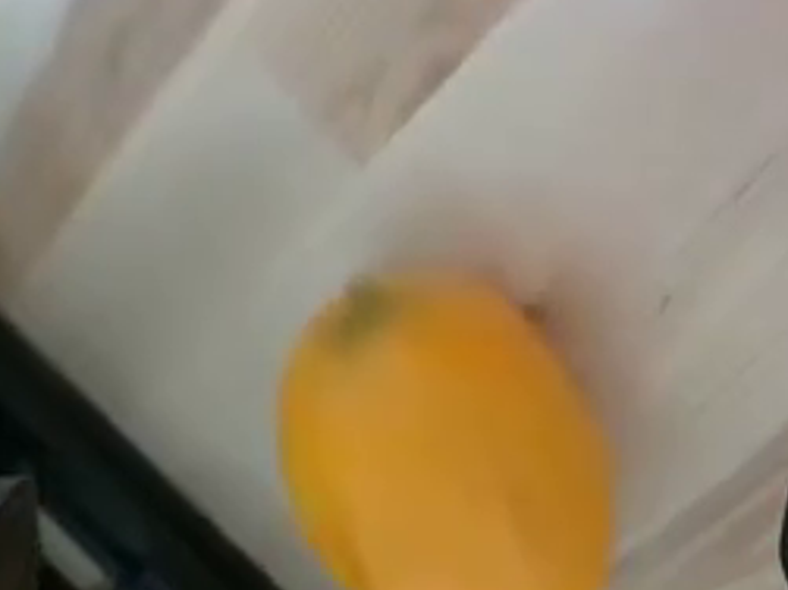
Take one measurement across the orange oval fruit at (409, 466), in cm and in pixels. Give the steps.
Physical span: about 6.1 cm
Edge pixels: (284, 466), (610, 466)
Apparent span = 610 - 284 = 326 px
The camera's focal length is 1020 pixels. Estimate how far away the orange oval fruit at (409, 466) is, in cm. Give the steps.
Depth = focal length * physical span / apparent span = 1020 * 6.1 / 326 = 19.1 cm
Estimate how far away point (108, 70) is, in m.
0.23
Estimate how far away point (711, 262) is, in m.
0.20
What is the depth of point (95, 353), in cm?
26.4
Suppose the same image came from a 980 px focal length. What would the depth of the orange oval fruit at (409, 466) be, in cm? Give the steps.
Depth = focal length * physical span / apparent span = 980 * 6.1 / 326 = 18.3 cm
